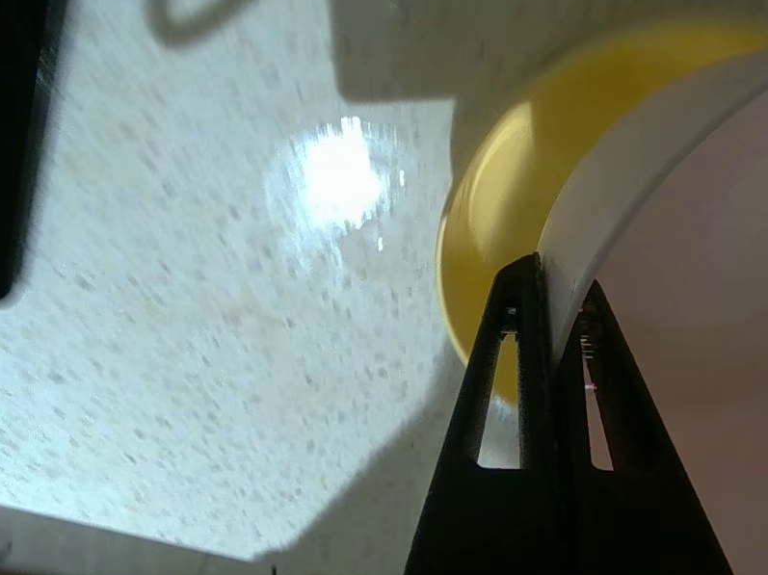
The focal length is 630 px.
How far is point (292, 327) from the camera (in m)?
0.23
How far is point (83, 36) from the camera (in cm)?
17.0
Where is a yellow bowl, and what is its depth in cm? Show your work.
Pixel: (541, 138)
Endpoints: (438, 283), (703, 19)
Size in pixels = √((703 - 438)² + (283 - 19)²) = 374 px
True size ≈ 11.5 cm
Distance = focal length · true size / size in pixels = 630 · 11.5 / 374 = 19.4 cm
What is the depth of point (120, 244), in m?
0.20
